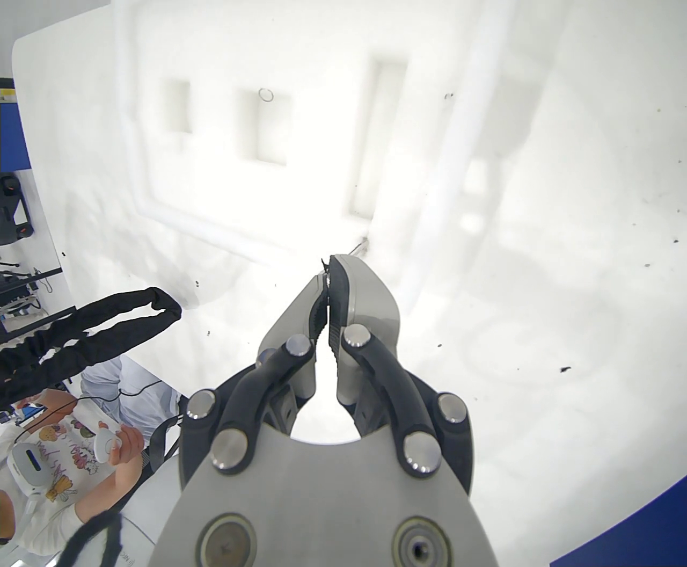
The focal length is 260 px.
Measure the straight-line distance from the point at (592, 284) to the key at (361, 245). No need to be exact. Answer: The segment joining the point at (592, 284) and the key at (361, 245) has a length of 16 centimetres.
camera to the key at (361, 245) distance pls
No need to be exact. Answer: Measured from the camera, the key at (361, 245) is 18 centimetres away.
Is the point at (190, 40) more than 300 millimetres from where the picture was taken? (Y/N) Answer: N
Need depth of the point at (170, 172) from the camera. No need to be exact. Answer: The range from the camera to the point at (170, 172) is 24 centimetres.
